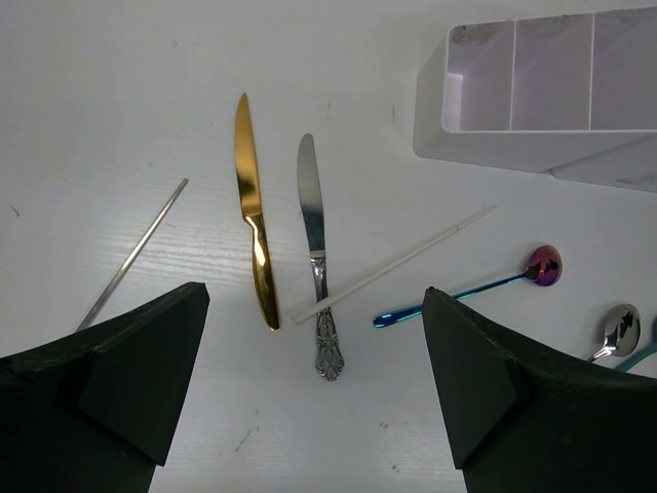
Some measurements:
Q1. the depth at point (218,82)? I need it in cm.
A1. about 37.1 cm

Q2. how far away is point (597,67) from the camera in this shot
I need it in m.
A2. about 0.302 m

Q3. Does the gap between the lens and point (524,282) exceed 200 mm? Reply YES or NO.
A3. YES

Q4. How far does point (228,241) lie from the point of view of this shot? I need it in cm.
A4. about 36.4 cm

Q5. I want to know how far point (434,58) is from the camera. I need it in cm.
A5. about 35.4 cm

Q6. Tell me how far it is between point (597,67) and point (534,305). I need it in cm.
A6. about 22.0 cm

